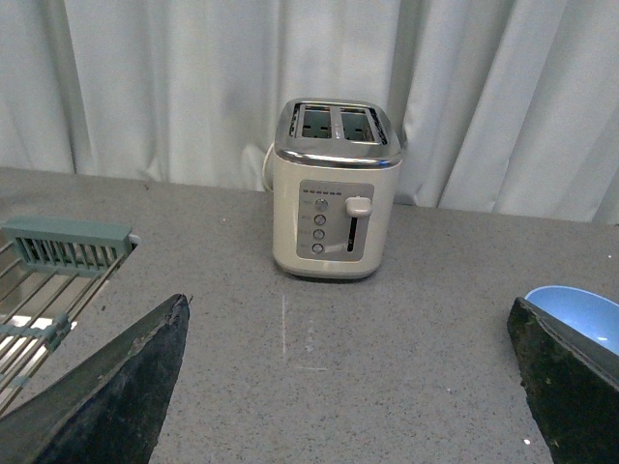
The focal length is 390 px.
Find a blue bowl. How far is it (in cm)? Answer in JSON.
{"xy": [592, 314], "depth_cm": 45.2}
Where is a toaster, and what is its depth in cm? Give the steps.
Pixel: (336, 147)
Opposite edges: (272, 185), (394, 192)
Span in pixels = √((394 - 272)² + (192 - 185)²) = 122 px
Physical span ≈ 14.3 cm
Depth = focal length · physical span / span in pixels = 390 · 14.3 / 122 = 45.7 cm
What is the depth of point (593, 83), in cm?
57.6
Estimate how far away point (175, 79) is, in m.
0.645
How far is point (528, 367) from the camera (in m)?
0.089
